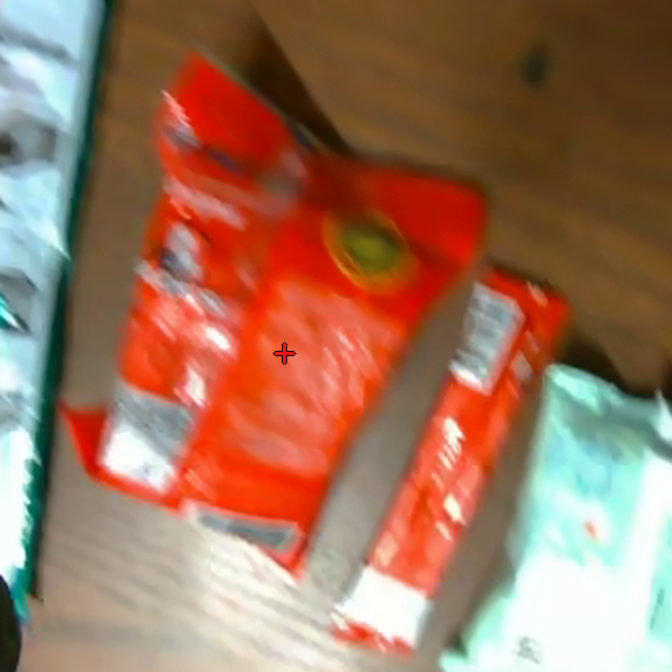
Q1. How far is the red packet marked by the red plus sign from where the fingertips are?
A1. 136 mm

